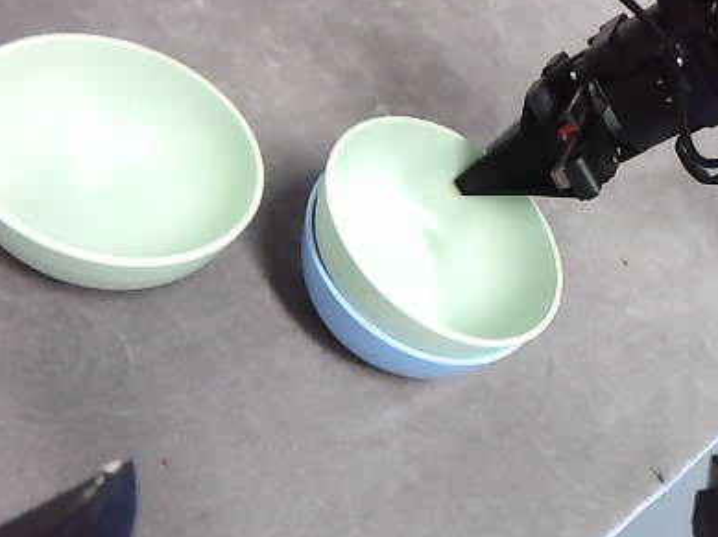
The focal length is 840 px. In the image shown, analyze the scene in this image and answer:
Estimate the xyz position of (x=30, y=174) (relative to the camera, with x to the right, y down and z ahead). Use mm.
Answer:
(-156, -44, 419)

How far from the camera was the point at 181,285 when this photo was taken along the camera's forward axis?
0.432 m

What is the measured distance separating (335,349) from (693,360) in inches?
10.18

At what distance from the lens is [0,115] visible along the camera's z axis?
0.404 meters

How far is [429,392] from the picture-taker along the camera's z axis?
0.448 meters

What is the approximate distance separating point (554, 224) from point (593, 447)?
0.169 metres

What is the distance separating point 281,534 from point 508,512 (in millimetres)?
122

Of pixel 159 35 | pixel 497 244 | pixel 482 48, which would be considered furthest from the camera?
pixel 482 48

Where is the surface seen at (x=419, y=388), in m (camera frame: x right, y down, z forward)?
(0.033, 0.065, 0.447)

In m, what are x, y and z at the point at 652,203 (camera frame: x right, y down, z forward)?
(0.225, -0.050, 0.632)

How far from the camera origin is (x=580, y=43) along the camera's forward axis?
728 millimetres

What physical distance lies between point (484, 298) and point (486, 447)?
0.084 metres

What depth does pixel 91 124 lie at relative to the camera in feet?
1.449

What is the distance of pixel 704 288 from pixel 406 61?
272 millimetres

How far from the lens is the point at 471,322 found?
0.458m

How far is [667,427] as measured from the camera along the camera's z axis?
0.500 meters

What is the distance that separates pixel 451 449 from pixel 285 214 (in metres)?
0.163

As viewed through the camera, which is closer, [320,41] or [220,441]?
[220,441]

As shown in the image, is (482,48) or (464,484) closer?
(464,484)

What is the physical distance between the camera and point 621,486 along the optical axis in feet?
1.508

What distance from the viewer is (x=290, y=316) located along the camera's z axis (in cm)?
44.5

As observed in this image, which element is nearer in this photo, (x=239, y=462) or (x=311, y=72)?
(x=239, y=462)

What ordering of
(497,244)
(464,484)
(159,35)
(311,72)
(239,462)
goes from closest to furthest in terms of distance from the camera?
1. (239,462)
2. (464,484)
3. (497,244)
4. (159,35)
5. (311,72)
